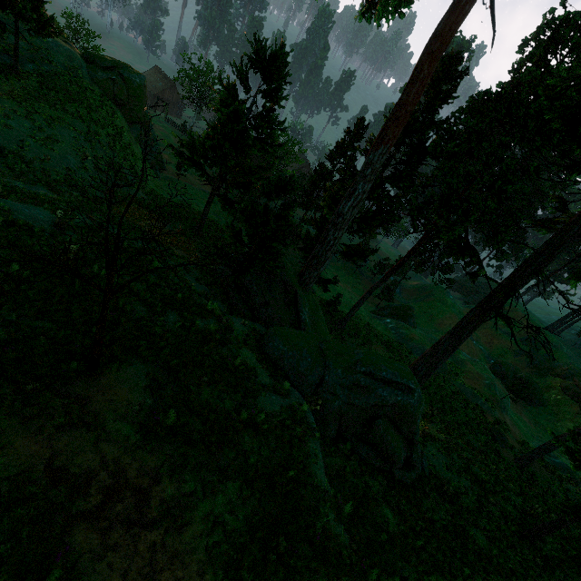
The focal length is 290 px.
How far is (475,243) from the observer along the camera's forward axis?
233 ft

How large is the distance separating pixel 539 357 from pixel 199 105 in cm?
8036

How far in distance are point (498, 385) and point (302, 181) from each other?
52.8 metres

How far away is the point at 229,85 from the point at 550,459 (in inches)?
1721

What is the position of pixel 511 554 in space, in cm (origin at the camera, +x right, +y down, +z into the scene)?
(970, 1157, 1274)

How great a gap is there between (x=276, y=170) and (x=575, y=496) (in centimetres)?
5834

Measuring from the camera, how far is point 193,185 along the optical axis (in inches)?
1891

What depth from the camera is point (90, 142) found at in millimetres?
24906

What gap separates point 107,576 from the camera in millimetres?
4371

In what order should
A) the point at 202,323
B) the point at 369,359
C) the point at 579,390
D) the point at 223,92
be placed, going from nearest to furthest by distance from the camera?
the point at 202,323 < the point at 369,359 < the point at 223,92 < the point at 579,390

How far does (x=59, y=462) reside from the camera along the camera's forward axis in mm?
4867

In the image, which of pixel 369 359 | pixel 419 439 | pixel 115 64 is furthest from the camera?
pixel 115 64

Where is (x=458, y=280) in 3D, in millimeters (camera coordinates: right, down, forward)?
(43730, -2711, 75438)

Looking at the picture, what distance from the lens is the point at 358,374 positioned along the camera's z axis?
43.2ft

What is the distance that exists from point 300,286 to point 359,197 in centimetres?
774

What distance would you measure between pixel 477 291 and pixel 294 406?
7482 cm

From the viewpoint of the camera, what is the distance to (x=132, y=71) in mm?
31156

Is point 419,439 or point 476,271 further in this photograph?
point 476,271

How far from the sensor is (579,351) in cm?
6094

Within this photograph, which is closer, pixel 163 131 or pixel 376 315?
pixel 376 315

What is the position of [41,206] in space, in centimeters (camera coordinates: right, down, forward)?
(-1074, -362, 1252)

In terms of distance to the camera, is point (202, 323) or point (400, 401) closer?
point (202, 323)

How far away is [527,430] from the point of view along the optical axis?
111ft
